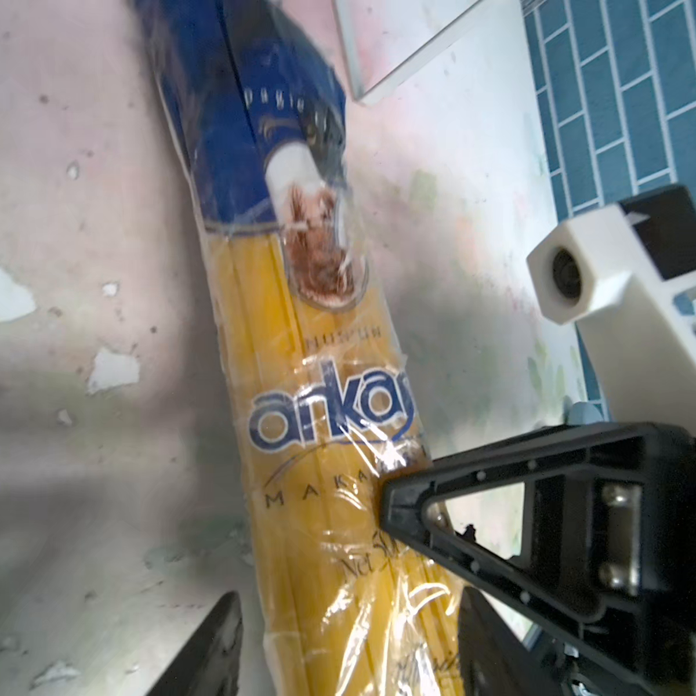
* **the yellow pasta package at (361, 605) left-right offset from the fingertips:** Right: 3 mm.
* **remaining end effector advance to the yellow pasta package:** 9 mm.
